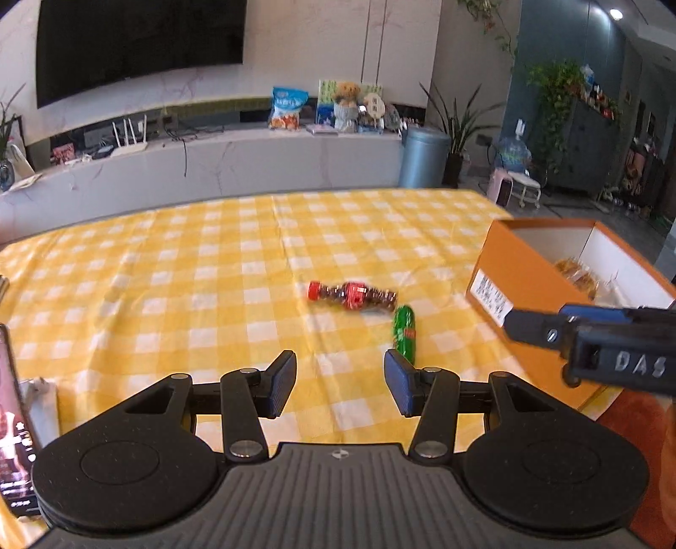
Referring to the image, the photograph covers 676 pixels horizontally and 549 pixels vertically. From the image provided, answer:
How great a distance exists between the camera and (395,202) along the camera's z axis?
604 millimetres

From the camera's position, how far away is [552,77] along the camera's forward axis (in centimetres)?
166.5

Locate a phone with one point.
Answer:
(13, 422)

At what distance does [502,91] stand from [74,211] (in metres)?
2.884

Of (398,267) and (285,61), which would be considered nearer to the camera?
(398,267)

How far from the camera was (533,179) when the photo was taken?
1925 millimetres

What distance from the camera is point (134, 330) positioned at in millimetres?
287

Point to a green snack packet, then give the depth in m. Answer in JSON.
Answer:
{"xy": [404, 332], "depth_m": 0.299}

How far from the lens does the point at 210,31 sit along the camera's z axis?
3.474ft

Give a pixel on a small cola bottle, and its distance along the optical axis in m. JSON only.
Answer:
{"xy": [353, 296], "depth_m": 0.331}

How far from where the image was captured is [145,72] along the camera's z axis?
42.11 inches

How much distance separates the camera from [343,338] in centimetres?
31.6

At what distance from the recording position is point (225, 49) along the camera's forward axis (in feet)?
3.777

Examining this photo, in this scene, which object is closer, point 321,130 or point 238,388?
point 238,388

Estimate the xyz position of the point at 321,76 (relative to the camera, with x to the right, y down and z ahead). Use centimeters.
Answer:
(-9.7, -114.7, 147.9)

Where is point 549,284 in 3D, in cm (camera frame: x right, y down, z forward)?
(20.2, 0.1, 25.5)

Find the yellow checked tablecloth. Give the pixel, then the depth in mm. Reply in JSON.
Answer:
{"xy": [190, 270], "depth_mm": 377}

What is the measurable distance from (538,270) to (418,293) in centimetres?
15.6

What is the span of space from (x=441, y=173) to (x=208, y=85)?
4.420 feet

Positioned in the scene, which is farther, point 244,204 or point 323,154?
point 323,154

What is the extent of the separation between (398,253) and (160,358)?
0.341 m
